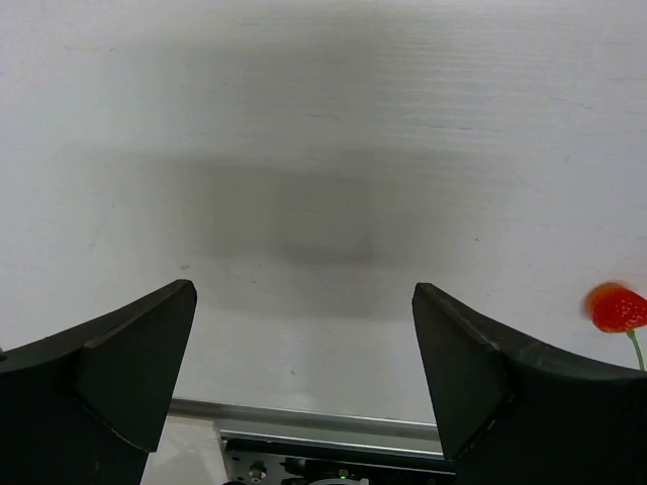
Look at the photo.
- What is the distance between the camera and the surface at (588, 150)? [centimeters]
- 15.7 centimeters
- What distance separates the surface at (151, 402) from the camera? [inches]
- 4.4 inches
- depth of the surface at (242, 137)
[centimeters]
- 16.8 centimeters
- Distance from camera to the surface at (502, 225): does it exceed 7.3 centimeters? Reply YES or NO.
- YES
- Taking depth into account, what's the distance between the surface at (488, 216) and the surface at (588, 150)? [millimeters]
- 46 millimeters
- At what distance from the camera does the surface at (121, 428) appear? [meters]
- 0.096 meters
